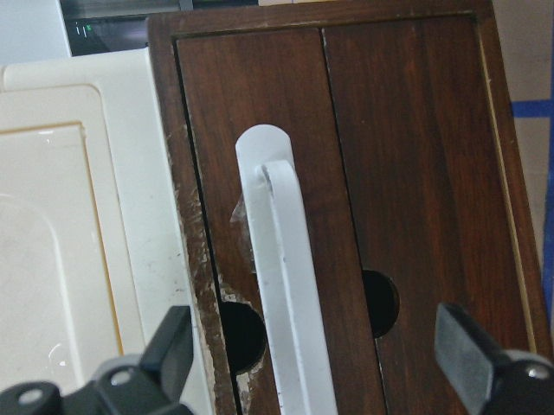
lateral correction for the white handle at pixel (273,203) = left
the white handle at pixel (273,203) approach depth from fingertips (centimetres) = 2.9
